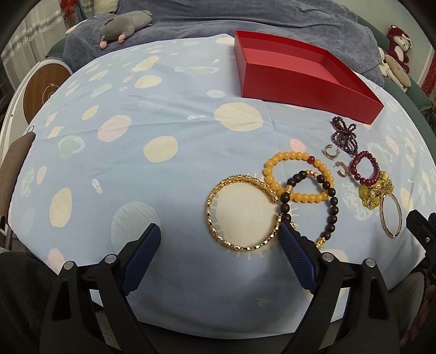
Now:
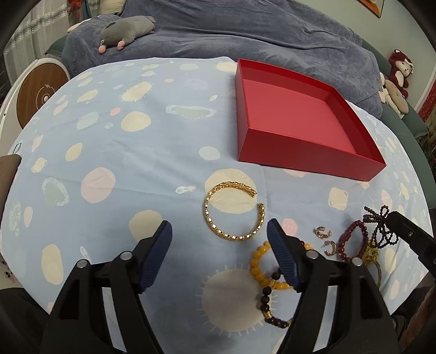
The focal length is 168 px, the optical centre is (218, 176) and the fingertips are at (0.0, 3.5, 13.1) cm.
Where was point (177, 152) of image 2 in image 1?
[187, 95]
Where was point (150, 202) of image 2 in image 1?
[164, 130]
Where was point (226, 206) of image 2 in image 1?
[235, 125]
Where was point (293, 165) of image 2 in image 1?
[293, 101]
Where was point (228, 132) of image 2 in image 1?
[232, 81]
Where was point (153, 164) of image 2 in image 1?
[166, 104]
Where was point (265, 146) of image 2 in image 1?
[264, 80]
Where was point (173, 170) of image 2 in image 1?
[184, 105]
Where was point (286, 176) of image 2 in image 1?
[288, 109]
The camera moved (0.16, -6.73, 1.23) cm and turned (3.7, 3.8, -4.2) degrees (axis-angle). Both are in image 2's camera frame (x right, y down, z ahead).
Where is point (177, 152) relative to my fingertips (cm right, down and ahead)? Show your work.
Same point in image 1: (187, 95)
Lens distortion: too large to triangulate
Depth by eye ≈ 18.7 cm
Right of the camera = (x − centre x) × depth ÷ focal length = (177 − 218) × 18.7 ÷ 168 = -4.6 cm
Down from the camera = (y − centre y) × depth ÷ focal length = (152 − 176) × 18.7 ÷ 168 = -2.7 cm
From the fingertips = (right, down, depth) − fingertips = (-4.6, -2.7, 18.7) − (0.0, 3.5, 13.1) = (-4.6, -6.2, 5.6) cm
Is that point where the fingertips would close? no
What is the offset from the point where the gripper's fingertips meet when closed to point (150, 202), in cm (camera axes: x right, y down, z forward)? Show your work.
Same point in image 1: (164, 130)
Lens distortion: too large to triangulate
Depth by eye ≈ 15.1 cm
Right of the camera ≈ -6.5 cm
Down from the camera ≈ 2.5 cm
From the fingertips = (right, down, depth) − fingertips = (-6.5, 2.5, 15.1) − (0.0, 3.5, 13.1) = (-6.5, -1.0, 2.0) cm
Is that point where the fingertips would close? no
